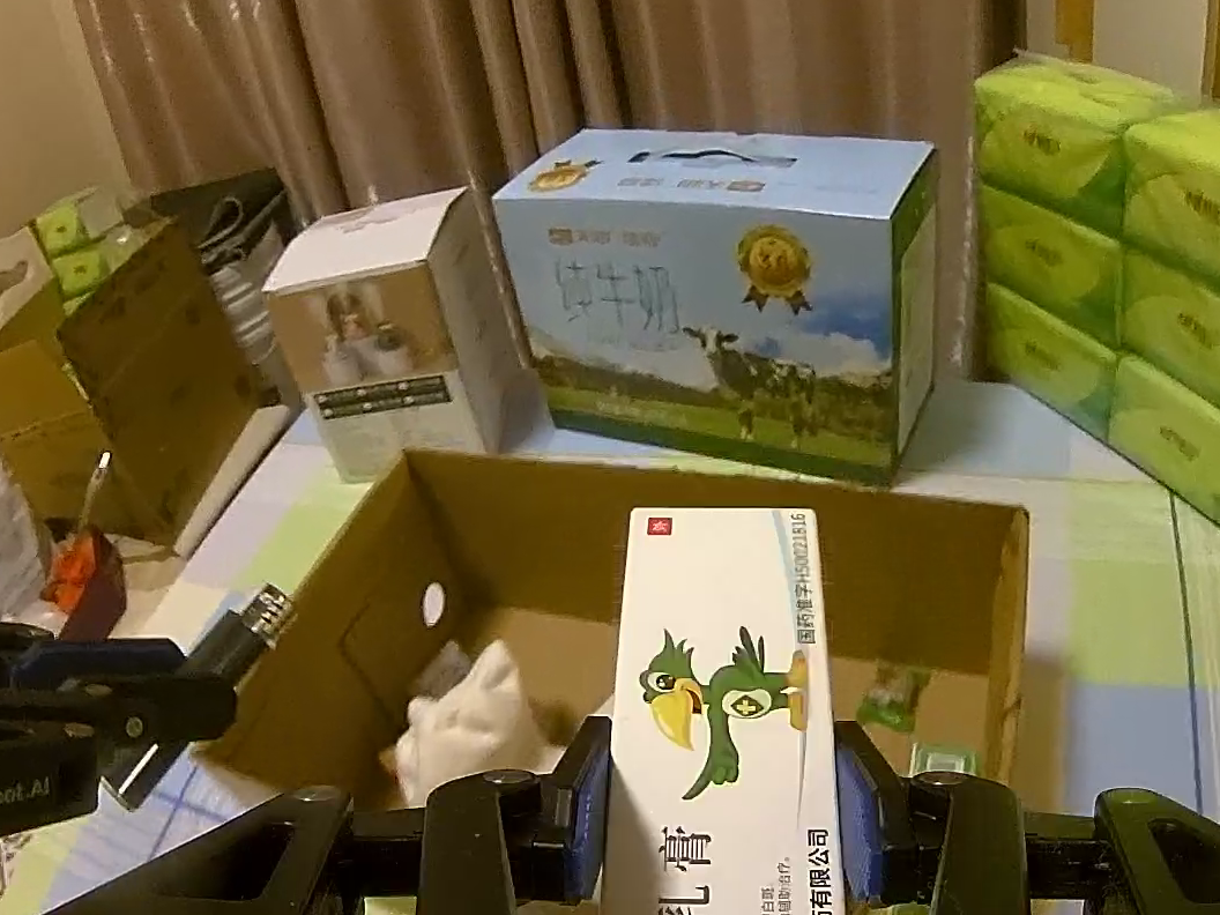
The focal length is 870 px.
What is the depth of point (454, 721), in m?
0.40
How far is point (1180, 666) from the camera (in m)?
0.45
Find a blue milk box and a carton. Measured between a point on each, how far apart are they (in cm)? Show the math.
Blue milk box: at (713, 289), depth ≈ 52.5 cm
Carton: at (726, 878), depth ≈ 11.8 cm
Difference in the image plane ≈ 20.3 cm
Depth difference = 52.5 - 11.8 = 40.7 cm
Distance = sqrt(difference in the image plane^2 + depth difference^2) = sqrt(20.3^2 + 40.7^2) = 45.5 cm
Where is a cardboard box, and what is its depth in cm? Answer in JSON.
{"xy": [142, 372], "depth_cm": 109.6}
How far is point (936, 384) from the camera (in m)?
0.66
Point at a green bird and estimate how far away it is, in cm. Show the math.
Pixel: (738, 691)
Opposite edges: (658, 724), (804, 664)
Size in the image = sqrt((804 - 658)^2 + (724 - 664)^2) = 158 px
True size ≈ 2.6 cm
Distance = focal length * true size / size in the image = 870 * 2.6 / 158 = 14.3 cm
